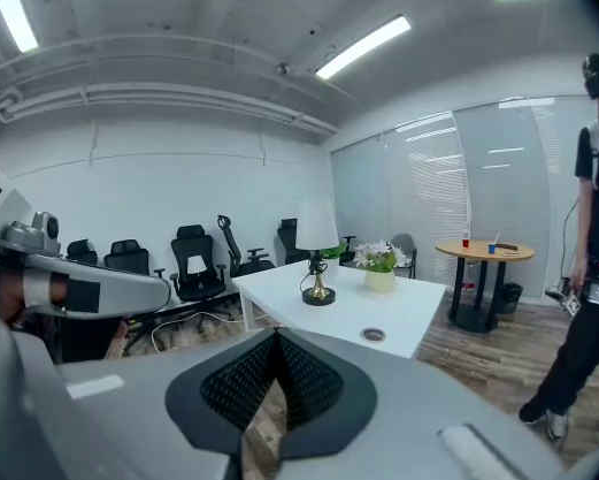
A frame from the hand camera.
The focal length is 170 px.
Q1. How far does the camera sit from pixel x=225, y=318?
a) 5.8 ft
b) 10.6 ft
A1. a) 5.8 ft

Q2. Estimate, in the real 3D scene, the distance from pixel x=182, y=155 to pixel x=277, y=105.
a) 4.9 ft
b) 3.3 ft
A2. a) 4.9 ft

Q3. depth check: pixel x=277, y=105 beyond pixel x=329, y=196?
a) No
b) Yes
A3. a) No

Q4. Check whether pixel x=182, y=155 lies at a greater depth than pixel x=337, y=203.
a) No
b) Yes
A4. a) No

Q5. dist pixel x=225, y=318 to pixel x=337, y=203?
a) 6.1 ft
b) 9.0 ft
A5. b) 9.0 ft

